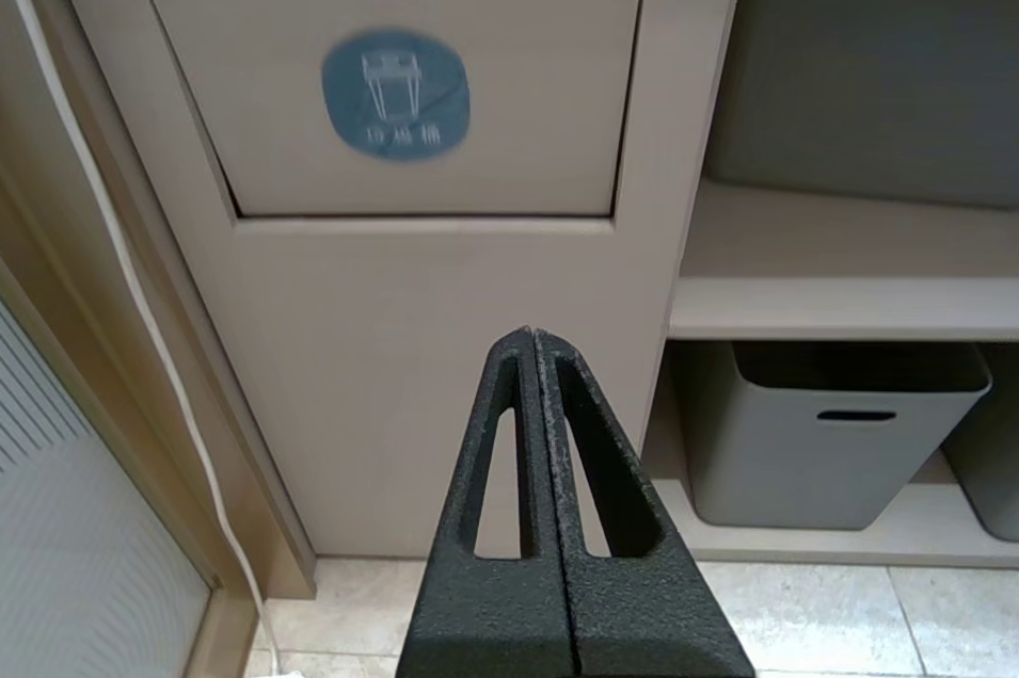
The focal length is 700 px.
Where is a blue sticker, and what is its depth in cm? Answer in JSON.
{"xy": [394, 80], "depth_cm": 46.5}
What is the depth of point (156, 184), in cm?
52.2
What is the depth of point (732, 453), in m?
0.815
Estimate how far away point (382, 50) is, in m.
0.447
